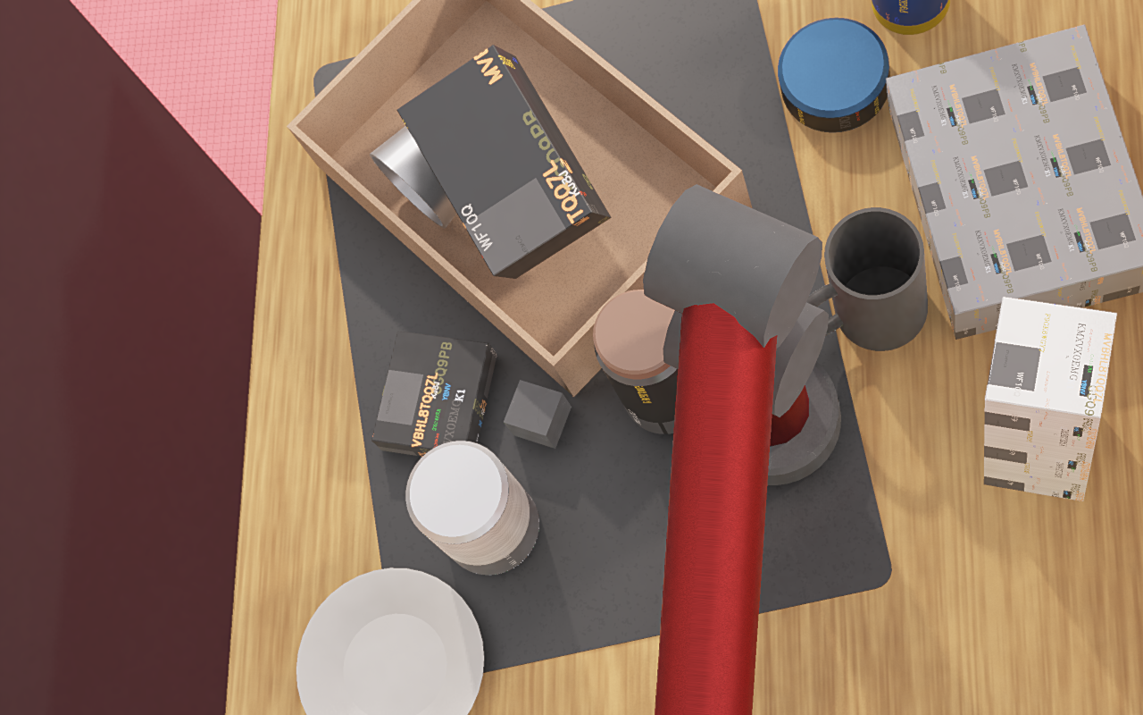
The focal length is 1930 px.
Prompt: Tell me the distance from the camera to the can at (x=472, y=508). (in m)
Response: 1.33

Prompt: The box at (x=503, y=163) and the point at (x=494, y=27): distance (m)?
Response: 0.22

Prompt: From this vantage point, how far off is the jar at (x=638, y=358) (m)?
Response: 1.31

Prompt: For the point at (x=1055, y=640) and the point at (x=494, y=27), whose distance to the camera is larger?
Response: point at (x=494, y=27)

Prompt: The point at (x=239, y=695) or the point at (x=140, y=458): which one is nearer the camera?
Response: point at (x=239, y=695)

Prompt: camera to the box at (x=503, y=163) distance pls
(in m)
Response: 1.40

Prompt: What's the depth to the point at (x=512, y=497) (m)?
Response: 1.35

